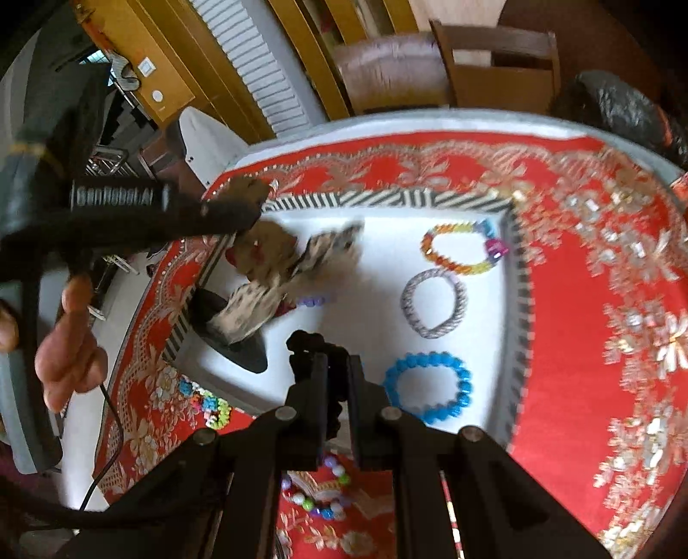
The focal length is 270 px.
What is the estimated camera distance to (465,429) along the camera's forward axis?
6.7cm

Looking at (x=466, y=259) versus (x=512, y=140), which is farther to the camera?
(x=512, y=140)

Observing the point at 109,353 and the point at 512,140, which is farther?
the point at 109,353

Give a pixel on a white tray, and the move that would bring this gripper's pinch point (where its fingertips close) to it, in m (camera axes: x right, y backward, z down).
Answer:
[374, 258], offset (0.040, -0.122, -0.071)

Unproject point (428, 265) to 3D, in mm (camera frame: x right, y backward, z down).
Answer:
(87, -227, -26)

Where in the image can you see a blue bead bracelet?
(428,387)

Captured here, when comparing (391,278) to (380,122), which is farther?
(380,122)

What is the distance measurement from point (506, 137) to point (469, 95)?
1.399 ft

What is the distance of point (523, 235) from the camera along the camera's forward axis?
167mm

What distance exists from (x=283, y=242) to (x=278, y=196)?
0.244 metres

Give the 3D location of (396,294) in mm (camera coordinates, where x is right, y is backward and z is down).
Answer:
(56, -225, 0)

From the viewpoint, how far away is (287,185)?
0.385 meters

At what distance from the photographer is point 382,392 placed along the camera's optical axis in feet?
0.310

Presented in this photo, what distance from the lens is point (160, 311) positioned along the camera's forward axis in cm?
35.4

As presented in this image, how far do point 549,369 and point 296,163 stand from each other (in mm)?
452

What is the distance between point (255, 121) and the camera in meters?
0.942

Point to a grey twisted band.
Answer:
[434,303]

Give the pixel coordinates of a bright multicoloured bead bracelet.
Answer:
(207,402)

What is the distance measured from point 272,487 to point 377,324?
176 millimetres

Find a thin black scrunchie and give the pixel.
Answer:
(308,344)

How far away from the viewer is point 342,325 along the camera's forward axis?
0.752ft

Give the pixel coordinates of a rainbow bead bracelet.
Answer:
[462, 252]

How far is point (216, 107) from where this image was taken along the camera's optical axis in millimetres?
803
